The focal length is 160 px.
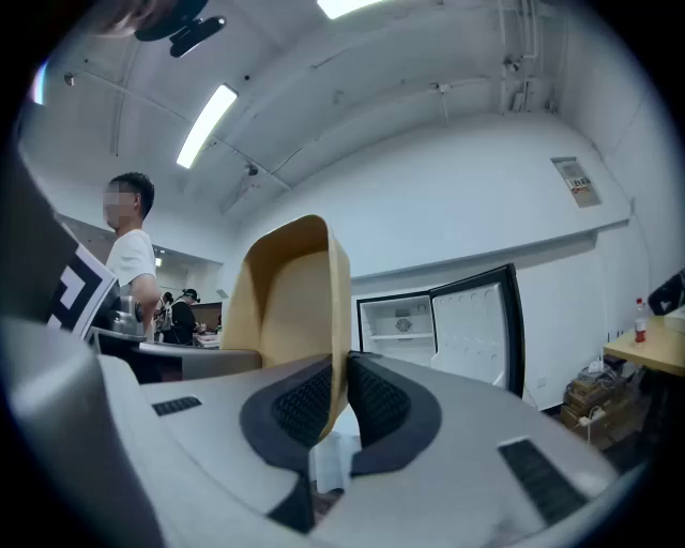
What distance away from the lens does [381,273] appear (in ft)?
4.544

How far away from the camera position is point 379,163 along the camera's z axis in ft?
5.343

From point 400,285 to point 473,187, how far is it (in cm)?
107.8

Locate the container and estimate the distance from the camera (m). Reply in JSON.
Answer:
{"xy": [289, 300], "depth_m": 0.155}

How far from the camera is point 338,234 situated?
1699 millimetres

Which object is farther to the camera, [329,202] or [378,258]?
[329,202]

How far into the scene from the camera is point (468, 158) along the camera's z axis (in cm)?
111.7

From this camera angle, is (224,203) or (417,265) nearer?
(417,265)

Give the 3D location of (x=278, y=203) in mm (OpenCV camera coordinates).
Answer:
(-1085, -1151, 2498)

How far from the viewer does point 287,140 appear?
1643mm

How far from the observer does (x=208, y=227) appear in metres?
2.650

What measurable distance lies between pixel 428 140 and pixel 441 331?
1.919 meters

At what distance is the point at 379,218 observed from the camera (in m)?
1.491

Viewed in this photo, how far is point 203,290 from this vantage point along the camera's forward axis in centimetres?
347.9

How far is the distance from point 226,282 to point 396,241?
319.0 centimetres

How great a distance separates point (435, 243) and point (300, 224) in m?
1.313

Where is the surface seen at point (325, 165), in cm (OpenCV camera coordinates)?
(-24.9, -152.5, 205.6)

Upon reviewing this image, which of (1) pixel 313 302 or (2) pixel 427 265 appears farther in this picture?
(2) pixel 427 265
